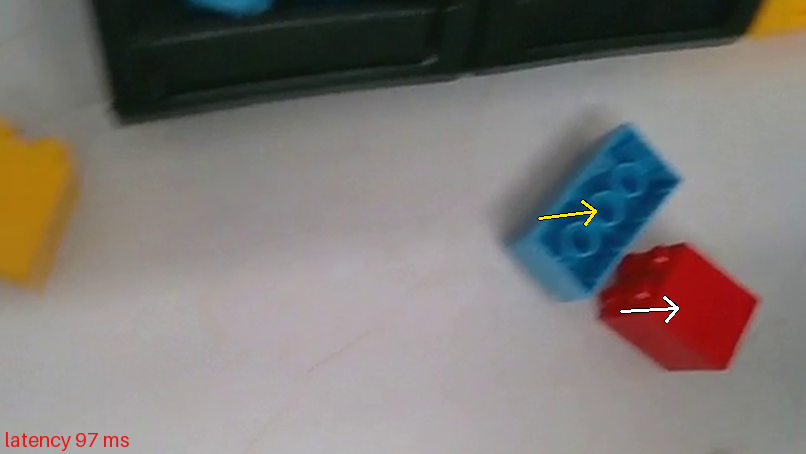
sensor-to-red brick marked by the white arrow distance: 24.4 cm
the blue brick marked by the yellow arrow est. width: 3.4 cm
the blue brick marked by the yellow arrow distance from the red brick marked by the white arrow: 4.5 cm
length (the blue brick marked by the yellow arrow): 6.7 cm
